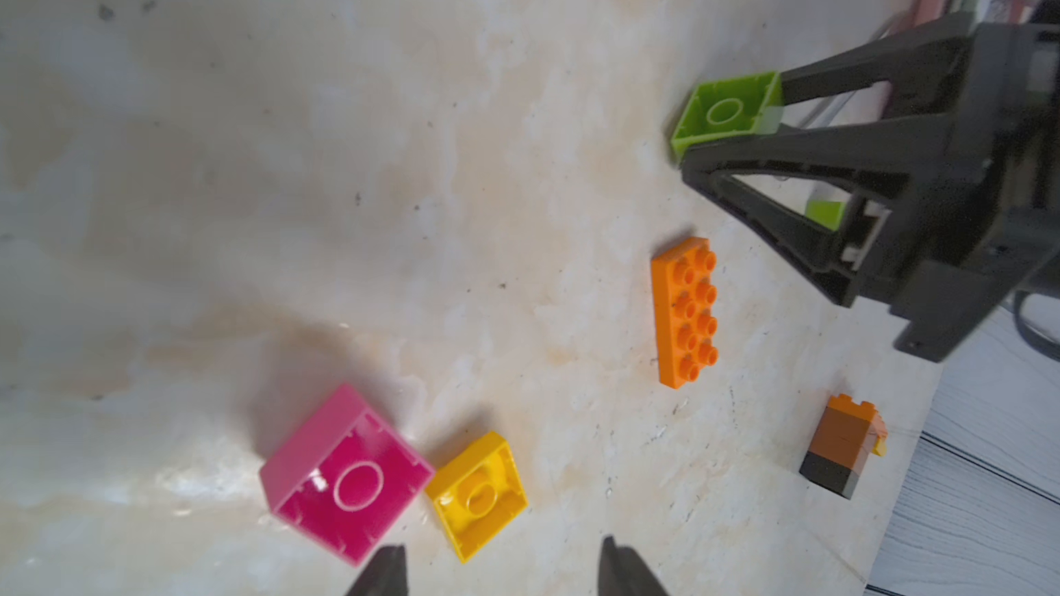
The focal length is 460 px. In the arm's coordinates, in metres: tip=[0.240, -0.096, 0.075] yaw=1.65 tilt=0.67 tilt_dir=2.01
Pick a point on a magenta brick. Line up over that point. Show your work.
Magenta brick: pixel (342, 476)
Where the gripper would land: (399, 458)
Offset right in the picture ≈ -0.016 m
Offset up in the picture ≈ 0.001 m
Picture right, in the arm's axes = (cos(yaw), sin(yaw)) = (cos(1.65), sin(1.65)) = (-0.079, 0.997)
Picture up, in the arm's axes = (-sin(yaw), cos(yaw)) = (-0.997, -0.079)
Move = offset right · picture right + offset up · picture up = -0.016 · (-0.079, 0.997) + 0.001 · (-0.997, -0.079) = (0.000, -0.016) m
New position = tip + move = (0.240, -0.096) + (0.000, -0.016) = (0.240, -0.112) m
Distance to move = √(0.000² + (-0.016)²) = 0.016 m
Lined up already (within 0.02 m)? 0.016 < 0.02, so yes
